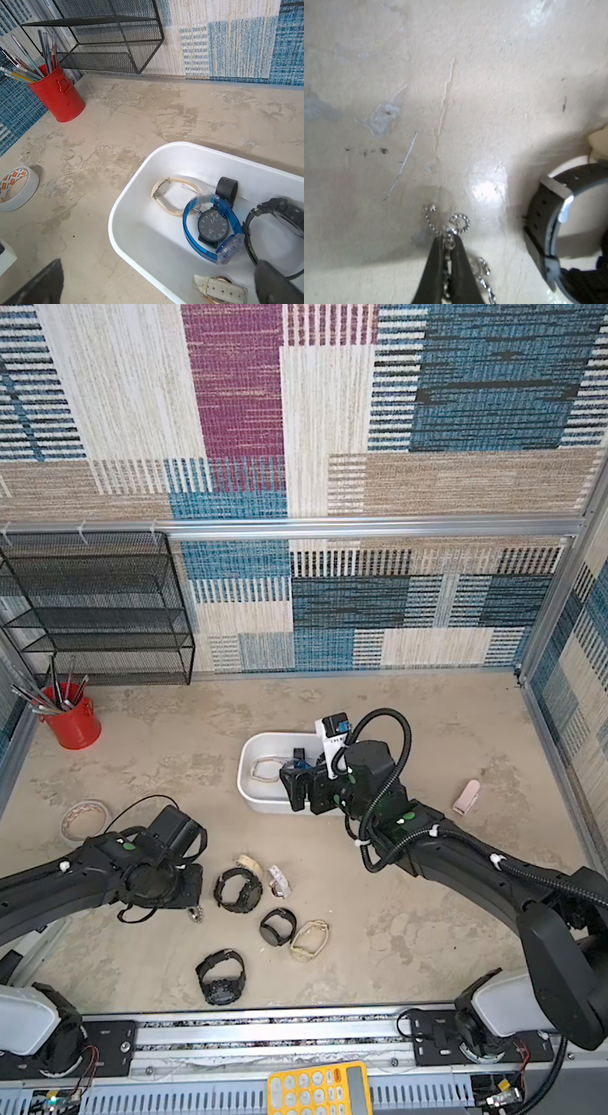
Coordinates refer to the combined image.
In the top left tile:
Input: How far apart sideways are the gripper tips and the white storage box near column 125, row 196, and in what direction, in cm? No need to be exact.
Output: left 5 cm
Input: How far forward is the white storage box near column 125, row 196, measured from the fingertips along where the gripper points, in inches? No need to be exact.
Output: roughly 6 in
